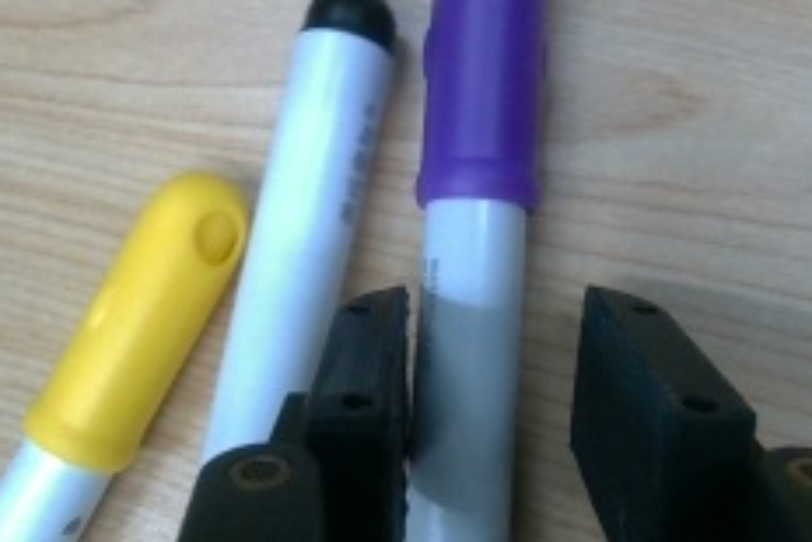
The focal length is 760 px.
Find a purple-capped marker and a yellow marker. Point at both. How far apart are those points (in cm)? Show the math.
Purple-capped marker: pixel (484, 43), depth ≈ 10.4 cm
Yellow marker: pixel (92, 410), depth ≈ 11.2 cm
Difference in the image plane ≈ 7.7 cm
Depth difference = 11.2 − 10.4 = 0.8 cm
Straight-line distance = √(difference in the image plane² + depth difference²) = √(7.7² + 0.8²) = 7.7 cm
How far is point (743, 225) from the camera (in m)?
0.109
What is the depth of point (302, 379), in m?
0.109
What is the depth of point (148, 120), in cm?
13.1
